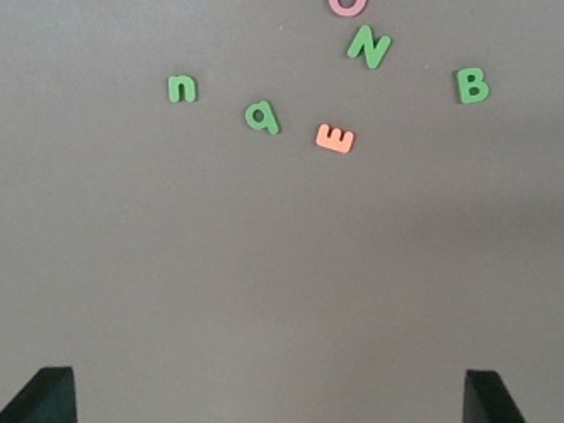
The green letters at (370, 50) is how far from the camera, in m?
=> 0.583
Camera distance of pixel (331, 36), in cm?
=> 58.8
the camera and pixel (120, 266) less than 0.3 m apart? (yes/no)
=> No
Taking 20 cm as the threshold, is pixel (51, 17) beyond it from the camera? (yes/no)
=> Yes
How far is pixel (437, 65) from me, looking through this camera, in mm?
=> 587
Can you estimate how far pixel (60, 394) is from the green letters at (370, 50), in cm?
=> 48.8
